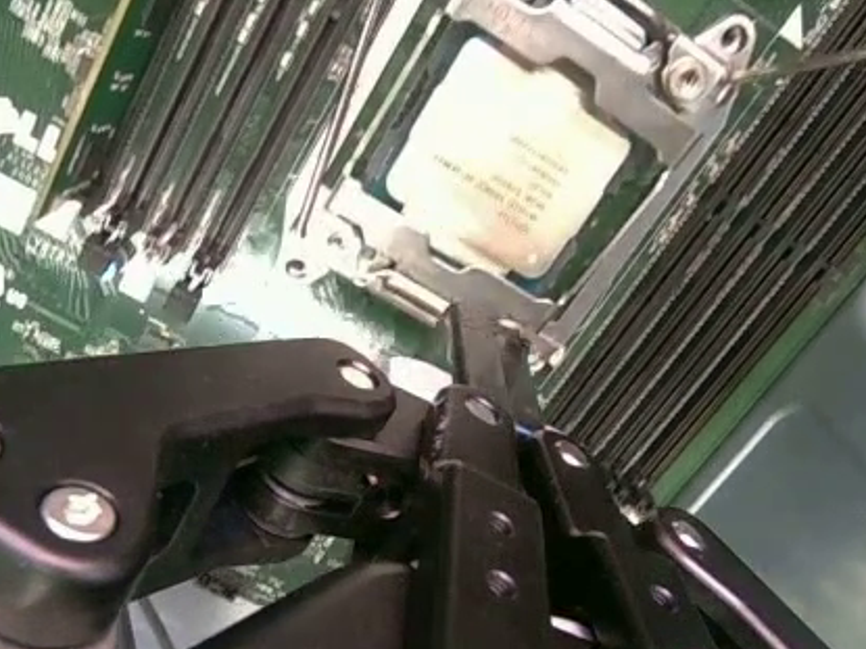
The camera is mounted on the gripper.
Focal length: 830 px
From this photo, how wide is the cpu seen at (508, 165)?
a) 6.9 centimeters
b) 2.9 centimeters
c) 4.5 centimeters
c
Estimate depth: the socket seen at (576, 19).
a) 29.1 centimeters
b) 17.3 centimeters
b
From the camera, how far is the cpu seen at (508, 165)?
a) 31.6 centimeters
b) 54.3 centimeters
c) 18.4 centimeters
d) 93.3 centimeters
c
